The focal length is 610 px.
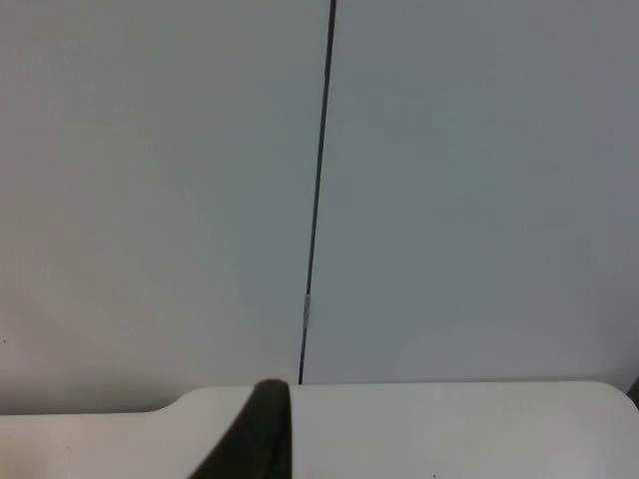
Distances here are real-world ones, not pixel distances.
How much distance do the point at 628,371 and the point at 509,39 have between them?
1.515 feet

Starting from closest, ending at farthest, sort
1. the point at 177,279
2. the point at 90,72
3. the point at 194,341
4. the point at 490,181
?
1. the point at 90,72
2. the point at 490,181
3. the point at 177,279
4. the point at 194,341

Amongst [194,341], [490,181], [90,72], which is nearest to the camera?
[90,72]

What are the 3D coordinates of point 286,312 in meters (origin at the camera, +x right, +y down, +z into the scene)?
(-0.032, 0.055, 0.597)

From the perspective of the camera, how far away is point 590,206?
53.7 centimetres

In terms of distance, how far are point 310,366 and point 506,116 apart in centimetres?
33.2

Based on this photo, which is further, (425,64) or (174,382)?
(174,382)

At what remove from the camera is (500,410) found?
0.671 m

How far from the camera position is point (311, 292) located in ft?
1.907

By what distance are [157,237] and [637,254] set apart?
44.5 centimetres

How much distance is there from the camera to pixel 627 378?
72.2 centimetres

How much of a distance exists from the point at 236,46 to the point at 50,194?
0.634 feet

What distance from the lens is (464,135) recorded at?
18.79 inches

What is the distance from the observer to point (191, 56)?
1.369ft

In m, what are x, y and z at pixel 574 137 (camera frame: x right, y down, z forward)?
(0.203, -0.095, 0.487)

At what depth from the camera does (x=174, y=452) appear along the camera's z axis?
0.606m

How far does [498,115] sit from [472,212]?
93 millimetres

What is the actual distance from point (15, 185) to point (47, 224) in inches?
1.63

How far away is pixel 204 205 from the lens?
502 mm

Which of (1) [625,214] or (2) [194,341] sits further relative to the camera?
(2) [194,341]

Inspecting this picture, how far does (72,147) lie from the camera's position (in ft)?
1.498

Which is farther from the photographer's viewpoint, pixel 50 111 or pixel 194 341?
pixel 194 341

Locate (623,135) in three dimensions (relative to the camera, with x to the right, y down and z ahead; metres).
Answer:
(0.243, -0.097, 0.490)
